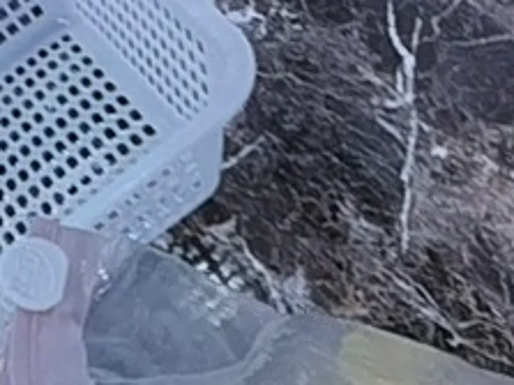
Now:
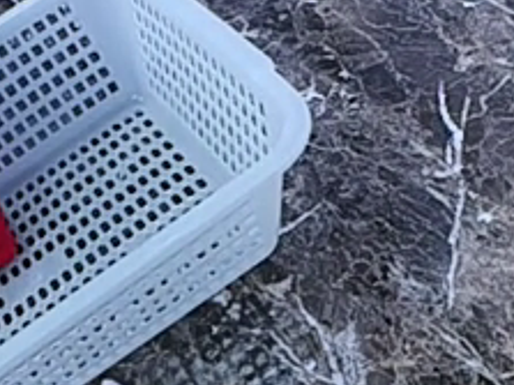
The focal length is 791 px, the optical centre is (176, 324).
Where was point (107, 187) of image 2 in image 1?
[35, 121]
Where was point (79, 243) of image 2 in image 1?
[9, 183]
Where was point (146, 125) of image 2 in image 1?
[74, 51]
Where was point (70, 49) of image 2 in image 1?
out of view
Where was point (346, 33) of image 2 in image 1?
out of view
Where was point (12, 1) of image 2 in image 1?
out of view
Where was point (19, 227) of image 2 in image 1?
out of view
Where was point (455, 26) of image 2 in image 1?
out of view
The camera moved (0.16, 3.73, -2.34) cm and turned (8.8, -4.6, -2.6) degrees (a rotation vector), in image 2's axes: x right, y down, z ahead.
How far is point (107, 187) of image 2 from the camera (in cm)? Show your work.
Match in image 1: (35, 121)
Lens distortion: too large to triangulate
Estimated depth ≈ 53.4 cm
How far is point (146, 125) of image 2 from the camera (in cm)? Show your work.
Match in image 1: (74, 51)
Lens distortion: too large to triangulate
Estimated depth ≈ 55.2 cm
